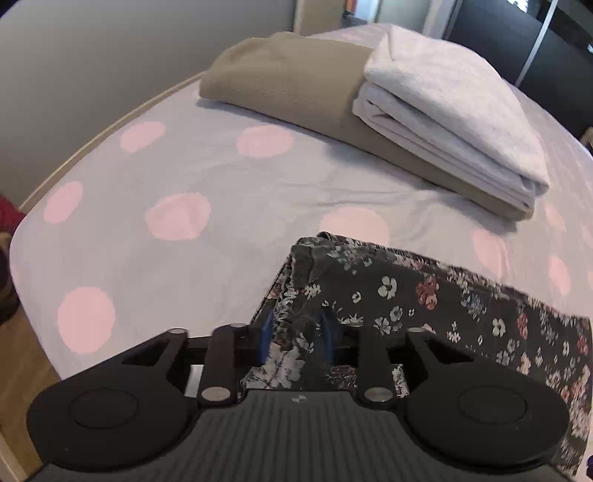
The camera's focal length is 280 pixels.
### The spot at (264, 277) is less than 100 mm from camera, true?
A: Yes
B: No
B

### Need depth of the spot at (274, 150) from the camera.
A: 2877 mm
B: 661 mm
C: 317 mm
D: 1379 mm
C

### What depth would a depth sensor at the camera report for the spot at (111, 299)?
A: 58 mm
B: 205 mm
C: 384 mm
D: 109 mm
B

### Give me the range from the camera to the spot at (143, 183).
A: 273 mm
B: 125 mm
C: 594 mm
A

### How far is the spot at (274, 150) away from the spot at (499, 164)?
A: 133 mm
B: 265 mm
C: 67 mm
B

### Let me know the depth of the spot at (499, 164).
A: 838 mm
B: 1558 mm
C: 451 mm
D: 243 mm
D

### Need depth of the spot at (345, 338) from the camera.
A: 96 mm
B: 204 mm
A

